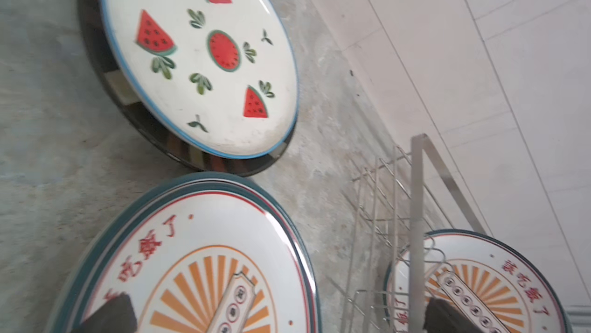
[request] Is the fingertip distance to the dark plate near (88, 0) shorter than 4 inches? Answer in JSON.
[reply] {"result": false}
